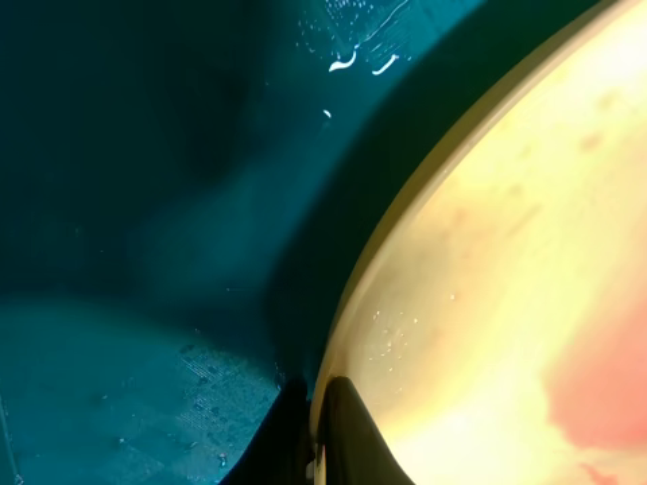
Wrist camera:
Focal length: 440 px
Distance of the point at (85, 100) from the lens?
6.4 centimetres
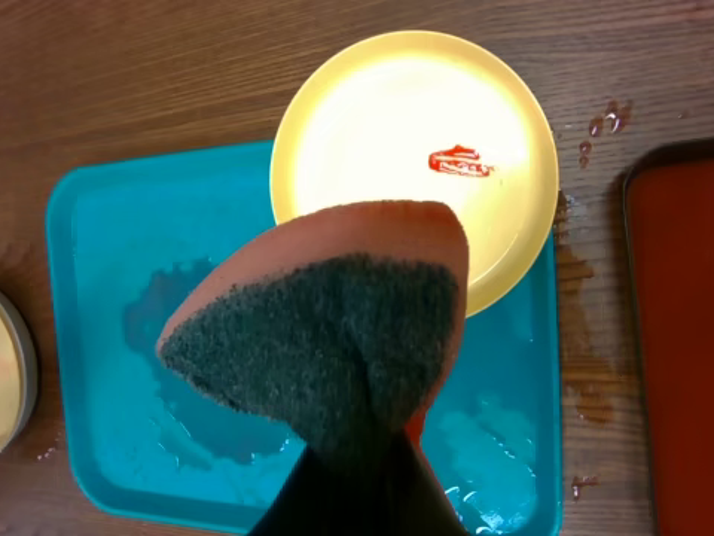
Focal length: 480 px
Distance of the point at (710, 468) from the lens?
29.0 centimetres
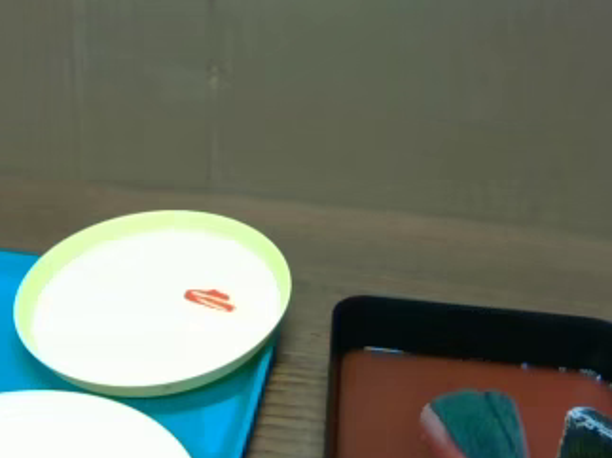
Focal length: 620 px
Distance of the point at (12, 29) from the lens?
60.2 centimetres
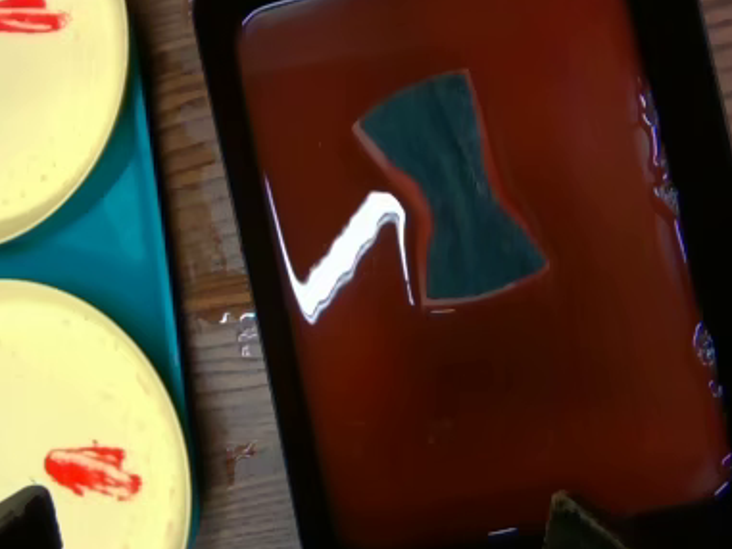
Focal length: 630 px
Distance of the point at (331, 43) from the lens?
28.3 centimetres
